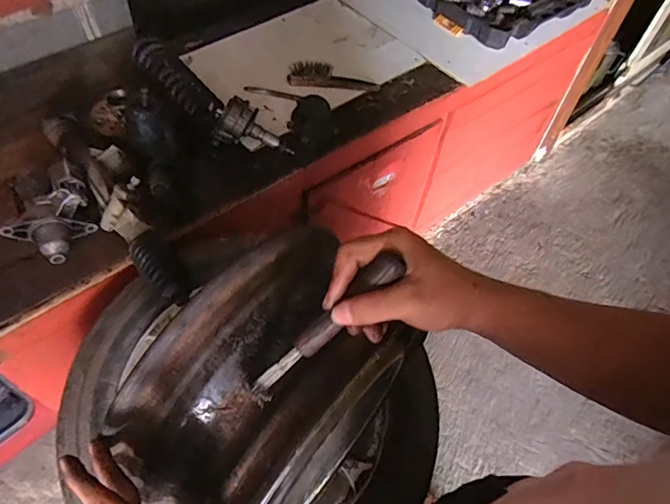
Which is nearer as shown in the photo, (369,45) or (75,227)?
(75,227)

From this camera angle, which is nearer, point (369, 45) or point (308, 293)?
point (308, 293)

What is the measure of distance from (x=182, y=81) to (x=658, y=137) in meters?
2.001

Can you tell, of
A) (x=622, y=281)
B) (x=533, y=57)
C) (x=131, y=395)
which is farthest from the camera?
(x=622, y=281)

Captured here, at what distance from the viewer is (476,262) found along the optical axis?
1632mm

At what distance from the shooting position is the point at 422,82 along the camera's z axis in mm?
1138

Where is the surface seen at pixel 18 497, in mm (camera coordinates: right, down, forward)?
(-836, 648, 1231)

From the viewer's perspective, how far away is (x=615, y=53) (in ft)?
6.202

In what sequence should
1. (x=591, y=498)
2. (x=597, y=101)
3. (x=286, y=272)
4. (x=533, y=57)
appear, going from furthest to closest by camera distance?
1. (x=597, y=101)
2. (x=533, y=57)
3. (x=286, y=272)
4. (x=591, y=498)

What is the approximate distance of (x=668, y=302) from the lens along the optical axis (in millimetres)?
1701

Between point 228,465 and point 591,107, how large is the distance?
2145mm

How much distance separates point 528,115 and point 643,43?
0.708 m

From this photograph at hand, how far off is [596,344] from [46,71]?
1.212 meters

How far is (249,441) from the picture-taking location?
0.379 meters

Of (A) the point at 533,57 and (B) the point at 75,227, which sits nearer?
(B) the point at 75,227

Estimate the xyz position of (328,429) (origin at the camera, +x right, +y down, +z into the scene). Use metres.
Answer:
(-0.006, 0.152, 0.405)

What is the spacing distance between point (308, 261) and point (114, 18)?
3.213 ft

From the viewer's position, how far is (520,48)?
1229 mm

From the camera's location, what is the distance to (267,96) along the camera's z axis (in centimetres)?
106.8

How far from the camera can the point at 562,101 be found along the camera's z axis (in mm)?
1673

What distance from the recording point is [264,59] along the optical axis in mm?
1084

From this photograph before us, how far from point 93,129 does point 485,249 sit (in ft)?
4.118

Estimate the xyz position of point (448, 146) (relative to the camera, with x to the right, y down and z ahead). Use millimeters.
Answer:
(393, -366, 1649)
